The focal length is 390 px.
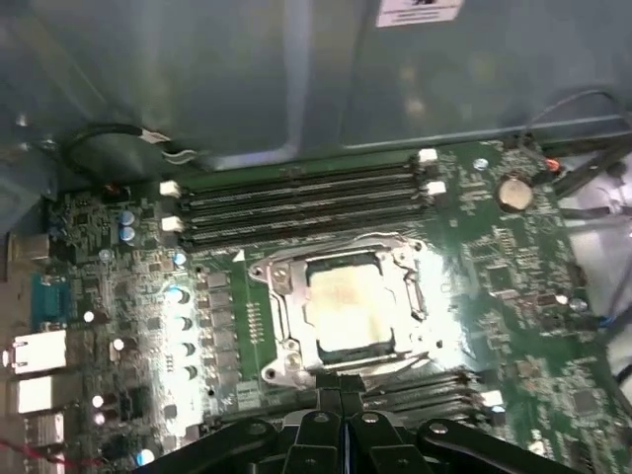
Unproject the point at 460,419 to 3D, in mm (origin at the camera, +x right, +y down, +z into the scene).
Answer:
(77, 94, 206)

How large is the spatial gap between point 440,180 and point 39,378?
227 millimetres

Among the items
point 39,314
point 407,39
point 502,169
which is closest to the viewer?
point 407,39

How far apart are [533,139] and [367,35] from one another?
0.504 feet

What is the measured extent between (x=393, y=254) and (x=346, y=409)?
11.4 centimetres

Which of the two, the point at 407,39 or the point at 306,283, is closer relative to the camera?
the point at 407,39

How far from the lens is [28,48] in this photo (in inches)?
5.20

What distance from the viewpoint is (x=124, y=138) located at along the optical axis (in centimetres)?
19.0

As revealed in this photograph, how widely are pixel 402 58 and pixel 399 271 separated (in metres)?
0.111

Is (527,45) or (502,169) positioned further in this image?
(502,169)

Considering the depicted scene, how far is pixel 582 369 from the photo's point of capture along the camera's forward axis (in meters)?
0.221

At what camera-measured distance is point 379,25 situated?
144 mm

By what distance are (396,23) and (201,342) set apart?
177 mm

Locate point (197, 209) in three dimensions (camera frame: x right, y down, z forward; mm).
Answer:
(-69, -18, 225)

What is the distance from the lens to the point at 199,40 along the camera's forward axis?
141 mm

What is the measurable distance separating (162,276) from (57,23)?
131 mm

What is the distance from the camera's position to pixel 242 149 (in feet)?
0.736

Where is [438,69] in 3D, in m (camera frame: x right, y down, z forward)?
(0.056, -0.078, 0.176)

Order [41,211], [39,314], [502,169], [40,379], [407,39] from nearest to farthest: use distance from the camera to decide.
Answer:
[407,39] → [40,379] → [39,314] → [41,211] → [502,169]

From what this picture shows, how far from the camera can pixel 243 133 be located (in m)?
0.208

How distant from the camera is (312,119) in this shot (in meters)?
0.203

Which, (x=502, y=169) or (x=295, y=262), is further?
(x=502, y=169)

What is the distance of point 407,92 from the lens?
190 mm
